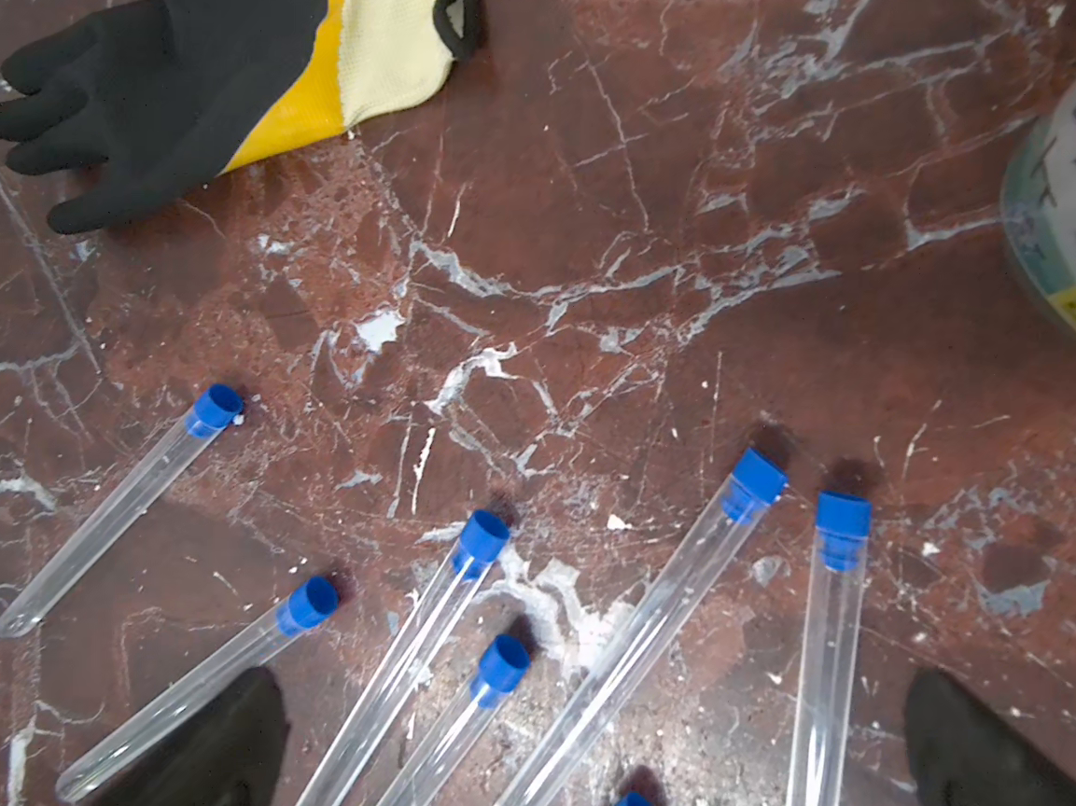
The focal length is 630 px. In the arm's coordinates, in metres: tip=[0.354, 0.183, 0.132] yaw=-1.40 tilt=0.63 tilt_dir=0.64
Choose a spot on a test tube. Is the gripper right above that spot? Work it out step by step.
Test tube: at (755, 481)
Spot straight below the gripper: (704, 536)
Offset right in the image ≈ 0.017 m
Offset up in the image ≈ 0.017 m
Image right, in the arm's axes = (cos(yaw), sin(yaw)) = (cos(-1.40), sin(-1.40)) = (0.170, -0.985)
Image up, in the arm's axes = (-sin(yaw), cos(yaw)) = (0.985, 0.170)
Move = offset right × image right + offset up × image up = 0.017 × (0.170, -0.985) + 0.017 × (0.985, 0.170) = (0.020, -0.014) m
New position = tip + move = (0.354, 0.183) + (0.020, -0.014) = (0.374, 0.169) m
Distance to move = √(0.020² + (-0.014)²) = 0.024 m
Lined up (within 0.02 m)? 0.024 ≥ 0.02, so no
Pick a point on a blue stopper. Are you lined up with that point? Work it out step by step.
Blue stopper: at (314, 598)
Spot straight below the gripper: (704, 536)
Offset right in the image ≈ -0.148 m
Offset up in the image ≈ -0.031 m
Image right, in the arm's axes = (cos(yaw), sin(yaw)) = (cos(-1.40), sin(-1.40)) = (0.170, -0.985)
Image up, in the arm's axes = (-sin(yaw), cos(yaw)) = (0.985, 0.170)
Move = offset right × image right + offset up × image up = -0.148 × (0.170, -0.985) + (-0.031) × (0.985, 0.170) = (-0.056, 0.141) m
New position = tip + move = (0.354, 0.183) + (-0.056, 0.141) = (0.298, 0.324) m
Distance to move = √((-0.056)² + 0.141²) = 0.152 m
Lined up (within 0.02 m)? 0.152 ≥ 0.02, so no
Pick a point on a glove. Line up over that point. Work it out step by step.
Glove: at (295, 31)
Spot straight below the gripper: (704, 536)
Offset right in the image ≈ -0.160 m
Offset up in the image ≈ 0.179 m
Image right, in the arm's axes = (cos(yaw), sin(yaw)) = (cos(-1.40), sin(-1.40)) = (0.170, -0.985)
Image up, in the arm's axes = (-sin(yaw), cos(yaw)) = (0.985, 0.170)
Move = offset right × image right + offset up × image up = -0.160 × (0.170, -0.985) + 0.179 × (0.985, 0.170) = (0.149, 0.188) m
New position = tip + move = (0.354, 0.183) + (0.149, 0.188) = (0.503, 0.371) m
Distance to move = √(0.149² + 0.188²) = 0.240 m
Lined up before the move (within 0.02 m)? 0.240 ≥ 0.02, so no
